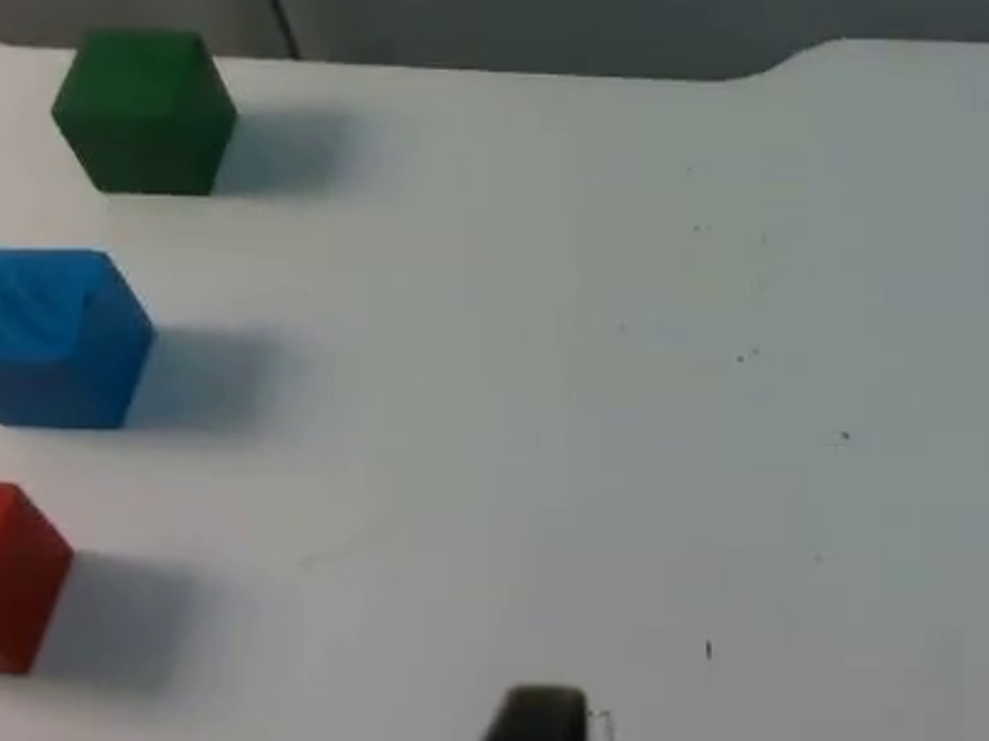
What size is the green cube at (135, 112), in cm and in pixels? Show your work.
Physical size ≈ 7.5 cm
Opposite edges: (53, 112), (234, 112)
Size in pixels = 234 − 53 = 181 px
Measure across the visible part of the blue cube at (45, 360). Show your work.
Physical size ≈ 6.7 cm
Opposite edges: (44, 427), (49, 251)
Size in pixels = √((49 − 44)² + (427 − 251)²) = 176 px
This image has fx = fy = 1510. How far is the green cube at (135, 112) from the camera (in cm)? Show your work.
Distance from the camera = focal length × physical size / size in pixels = 1510 × 7.5 / 181 = 62.6 cm
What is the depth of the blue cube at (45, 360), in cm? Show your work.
Distance from the camera = focal length × physical size / size in pixels = 1510 × 6.7 / 176 = 57.5 cm
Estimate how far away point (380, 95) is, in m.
0.670
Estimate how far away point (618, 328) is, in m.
0.590
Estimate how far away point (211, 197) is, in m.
0.644
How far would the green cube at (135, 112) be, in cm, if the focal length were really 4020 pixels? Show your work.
Distance from the camera = focal length × physical size / size in pixels = 4020 × 7.5 / 181 = 166.6 cm
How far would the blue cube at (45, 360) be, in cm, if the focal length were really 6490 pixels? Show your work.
Distance from the camera = focal length × physical size / size in pixels = 6490 × 6.7 / 176 = 247.1 cm
